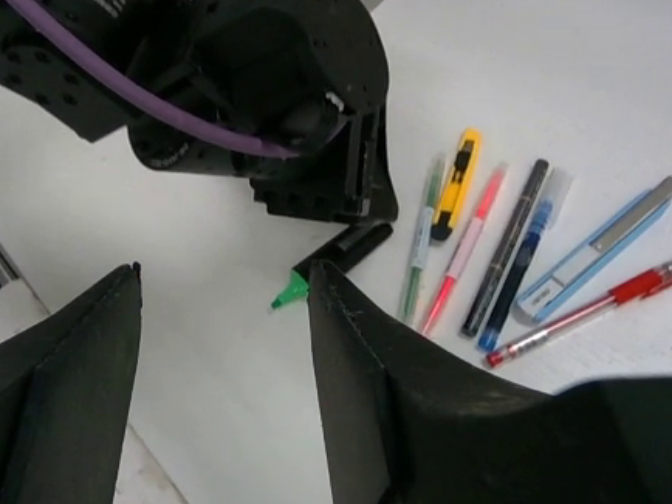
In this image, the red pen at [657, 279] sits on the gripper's right.
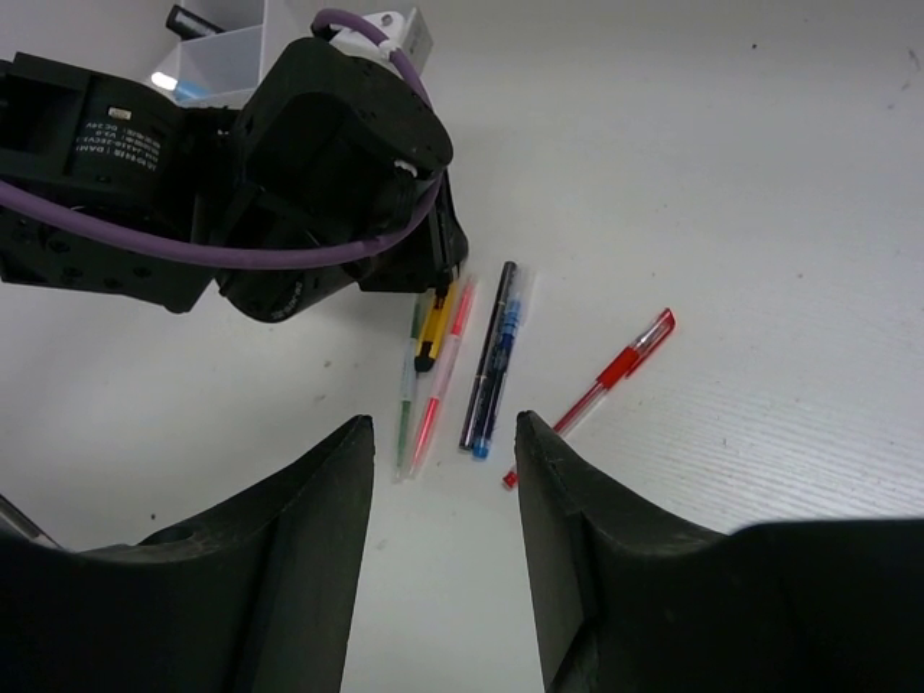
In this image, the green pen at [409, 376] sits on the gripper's left.
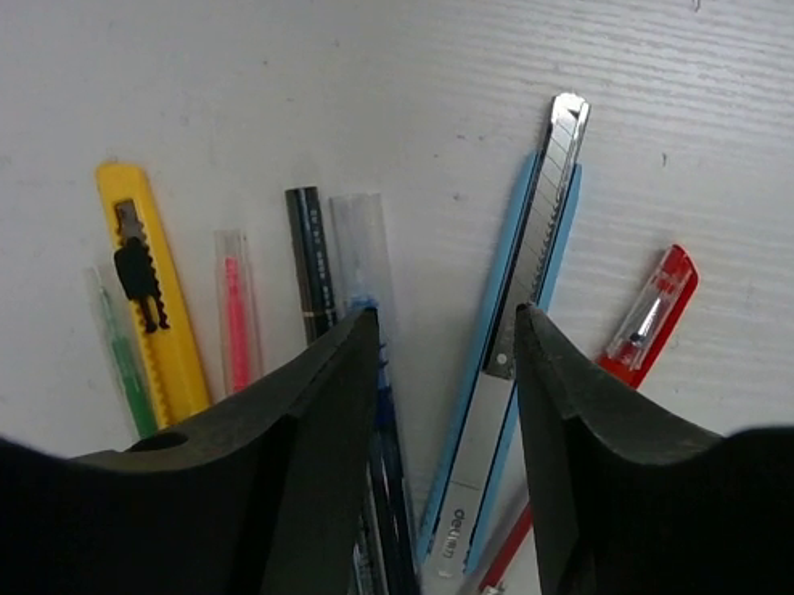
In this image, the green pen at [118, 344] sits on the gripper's left.
